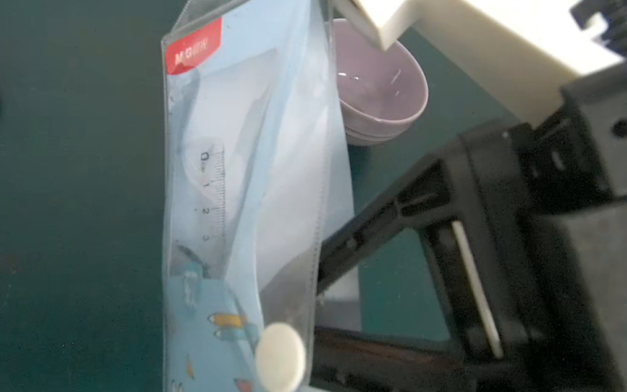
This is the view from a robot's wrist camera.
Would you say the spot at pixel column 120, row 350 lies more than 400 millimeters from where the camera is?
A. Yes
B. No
B.

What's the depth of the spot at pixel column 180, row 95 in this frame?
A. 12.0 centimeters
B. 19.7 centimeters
A.

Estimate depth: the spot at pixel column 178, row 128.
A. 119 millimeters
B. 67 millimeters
A.

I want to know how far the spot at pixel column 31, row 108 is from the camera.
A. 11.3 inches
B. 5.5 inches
A.

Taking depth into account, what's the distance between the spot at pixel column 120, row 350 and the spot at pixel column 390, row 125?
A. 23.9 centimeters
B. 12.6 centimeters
A.

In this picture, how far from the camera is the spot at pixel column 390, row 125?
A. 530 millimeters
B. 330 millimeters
B.

